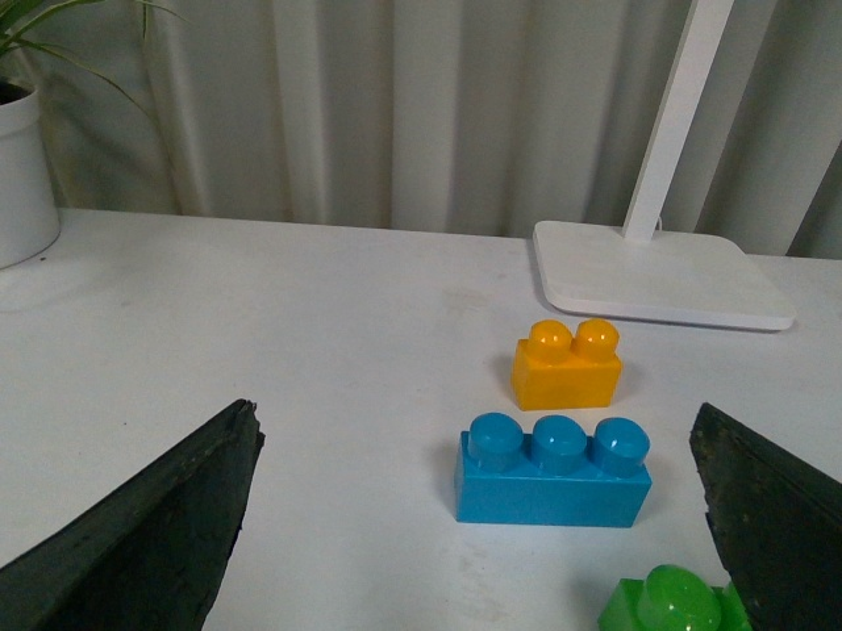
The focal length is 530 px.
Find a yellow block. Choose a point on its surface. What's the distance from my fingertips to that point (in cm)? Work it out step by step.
Where the fingertips would meet: at (473, 418), depth ≈ 10.2 cm
Yellow block: at (566, 367), depth ≈ 33.9 cm
Forward = object depth − fingertip depth = 33.9 − 10.2 = 23.7 cm
Right of the fingertips ≈ 8.4 cm
Down from the fingertips ≈ 1.0 cm
Distance = √(forward² + right² + down²) = √(23.7² + 8.4² + 1.0²) = 25.2 cm
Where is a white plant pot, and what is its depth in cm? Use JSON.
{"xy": [24, 178], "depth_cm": 46.9}
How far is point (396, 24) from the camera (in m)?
0.53
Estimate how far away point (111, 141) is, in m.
0.61
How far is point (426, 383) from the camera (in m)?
0.38
